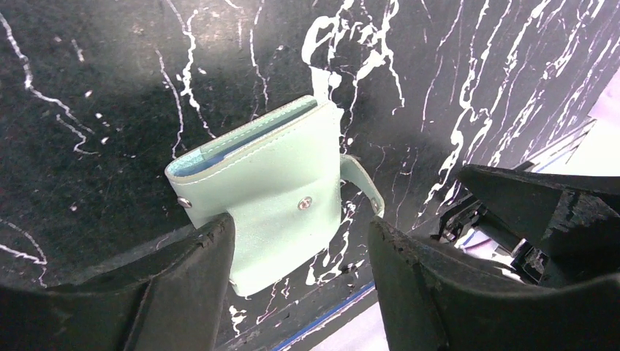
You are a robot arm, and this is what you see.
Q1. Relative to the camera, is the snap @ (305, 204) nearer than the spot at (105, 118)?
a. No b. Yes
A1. a.

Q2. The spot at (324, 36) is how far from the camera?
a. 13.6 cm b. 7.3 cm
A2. a.

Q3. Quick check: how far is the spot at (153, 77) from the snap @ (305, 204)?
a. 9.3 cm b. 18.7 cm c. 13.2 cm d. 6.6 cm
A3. a.

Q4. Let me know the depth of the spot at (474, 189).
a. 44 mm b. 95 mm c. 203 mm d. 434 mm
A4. c.

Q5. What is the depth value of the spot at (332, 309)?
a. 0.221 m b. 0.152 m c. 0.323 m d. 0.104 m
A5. c.

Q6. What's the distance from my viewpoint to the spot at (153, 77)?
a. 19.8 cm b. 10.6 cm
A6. b.

